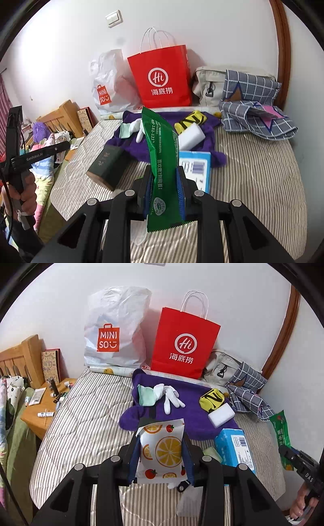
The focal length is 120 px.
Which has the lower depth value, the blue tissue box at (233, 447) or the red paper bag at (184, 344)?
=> blue tissue box
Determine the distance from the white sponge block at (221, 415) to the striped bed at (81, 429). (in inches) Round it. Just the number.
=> 16
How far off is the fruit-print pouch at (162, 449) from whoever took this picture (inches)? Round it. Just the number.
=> 4
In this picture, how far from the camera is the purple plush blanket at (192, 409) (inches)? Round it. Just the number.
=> 16
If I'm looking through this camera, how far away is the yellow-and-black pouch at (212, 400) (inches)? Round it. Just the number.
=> 17
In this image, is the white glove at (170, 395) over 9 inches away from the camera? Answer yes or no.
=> yes
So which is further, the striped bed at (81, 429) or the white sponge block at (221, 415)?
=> white sponge block
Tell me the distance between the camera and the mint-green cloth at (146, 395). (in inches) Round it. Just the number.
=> 15
